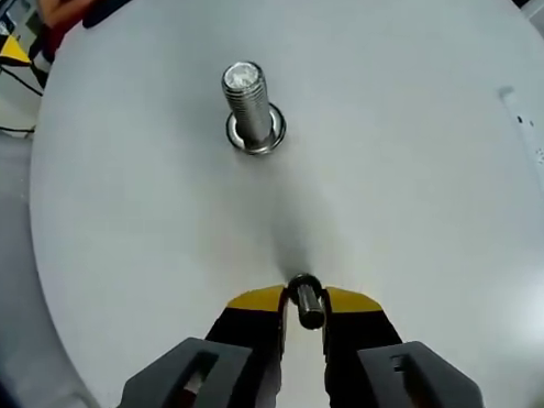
[request] Please verify whether the lens is less than 300 mm from the point at (167, 333).
[reply] Yes.
[request] Find the depth of the point at (199, 202). Answer in mm. Digits only.
[reply] 151
[request] Estimate how far the point at (199, 202) lies from the point at (137, 225) in the physical scene. Answer in mm. Digits only.
[reply] 54
[request] What distance separates the point at (255, 283) from the camera, in mm? Digits only.
[reply] 142
[request] In this picture, how far from the camera is the point at (443, 20), in mm? Digits only.
[reply] 163
[request] closer one? the point at (137, 225) / the point at (263, 294)
[reply] point at (263, 294)
